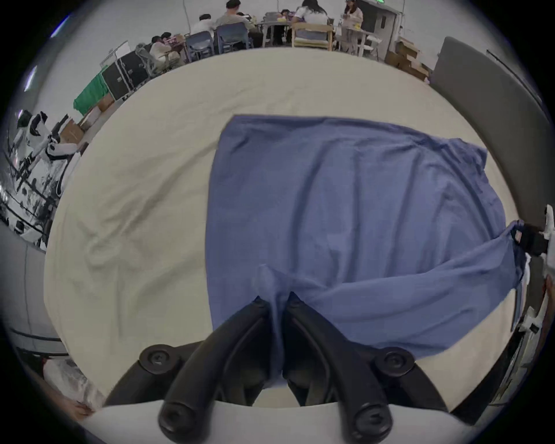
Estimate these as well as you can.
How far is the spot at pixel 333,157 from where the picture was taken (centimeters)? 21.6 centimeters.
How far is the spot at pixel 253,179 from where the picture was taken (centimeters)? 21.2 centimeters.
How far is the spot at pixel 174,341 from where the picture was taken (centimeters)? 12.0 centimeters.
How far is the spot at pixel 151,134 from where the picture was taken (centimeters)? 25.9 centimeters.
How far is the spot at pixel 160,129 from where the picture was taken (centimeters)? 26.1 centimeters.
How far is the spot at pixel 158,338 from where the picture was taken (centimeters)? 11.8 centimeters.
